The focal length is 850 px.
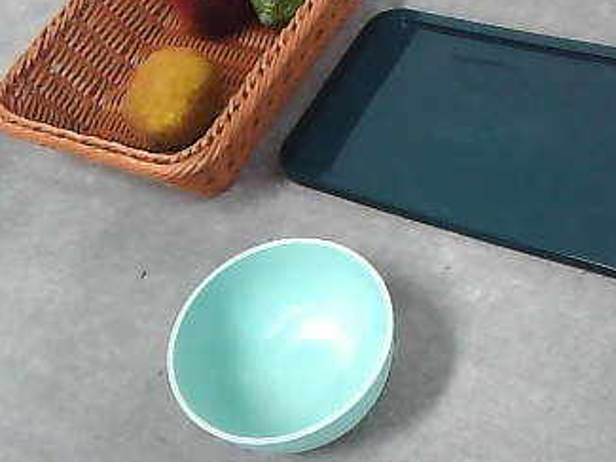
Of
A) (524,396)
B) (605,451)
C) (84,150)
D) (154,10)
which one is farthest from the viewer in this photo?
(154,10)

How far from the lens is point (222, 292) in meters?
0.472

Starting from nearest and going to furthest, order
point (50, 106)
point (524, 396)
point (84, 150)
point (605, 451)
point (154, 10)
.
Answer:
1. point (605, 451)
2. point (524, 396)
3. point (84, 150)
4. point (50, 106)
5. point (154, 10)

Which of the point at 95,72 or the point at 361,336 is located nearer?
the point at 361,336

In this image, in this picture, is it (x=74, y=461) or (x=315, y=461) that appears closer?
(x=315, y=461)

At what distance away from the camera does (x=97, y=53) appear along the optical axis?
2.162 feet

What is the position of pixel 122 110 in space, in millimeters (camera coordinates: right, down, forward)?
(-136, -88, 651)

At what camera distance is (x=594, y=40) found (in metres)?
0.567

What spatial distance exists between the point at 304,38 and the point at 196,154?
11.5 cm

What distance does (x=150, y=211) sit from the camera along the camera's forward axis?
0.594m

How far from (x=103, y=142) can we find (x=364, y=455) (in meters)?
0.256

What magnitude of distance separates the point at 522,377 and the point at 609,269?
7.8cm

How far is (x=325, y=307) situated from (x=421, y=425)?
0.092 m

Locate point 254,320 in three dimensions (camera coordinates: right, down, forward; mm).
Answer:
(-30, 51, 484)

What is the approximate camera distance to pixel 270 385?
474 millimetres

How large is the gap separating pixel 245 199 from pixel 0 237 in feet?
0.590

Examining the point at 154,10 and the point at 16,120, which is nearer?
the point at 16,120

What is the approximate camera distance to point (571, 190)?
49.7cm

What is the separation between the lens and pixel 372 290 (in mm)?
459

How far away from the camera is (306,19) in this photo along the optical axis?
571mm

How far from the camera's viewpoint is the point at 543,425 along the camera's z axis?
42.1 cm

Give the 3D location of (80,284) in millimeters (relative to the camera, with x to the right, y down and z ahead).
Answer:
(-148, 36, 571)

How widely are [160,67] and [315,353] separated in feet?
0.745
